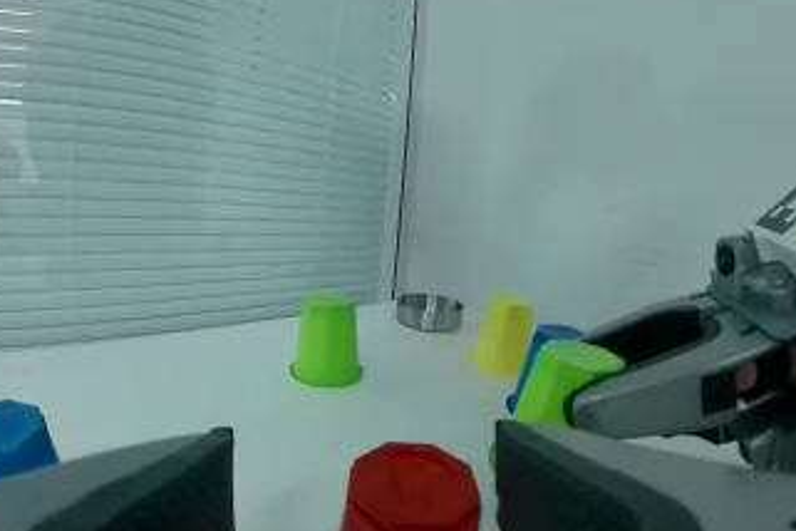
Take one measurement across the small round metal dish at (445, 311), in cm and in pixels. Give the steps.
Physical span ≈ 9.4 cm
Edges: (398, 312), (462, 312)
Apparent span = 462 - 398 = 64 px
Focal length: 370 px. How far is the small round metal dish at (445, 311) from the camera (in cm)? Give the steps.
Distance = focal length · physical span / apparent span = 370 · 9.4 / 64 = 54.3 cm
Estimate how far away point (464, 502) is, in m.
0.105
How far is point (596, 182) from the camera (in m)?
0.496
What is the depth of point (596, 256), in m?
0.497
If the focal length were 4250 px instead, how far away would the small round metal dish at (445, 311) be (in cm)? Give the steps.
Distance = focal length · physical span / apparent span = 4250 · 9.4 / 64 = 624.2 cm
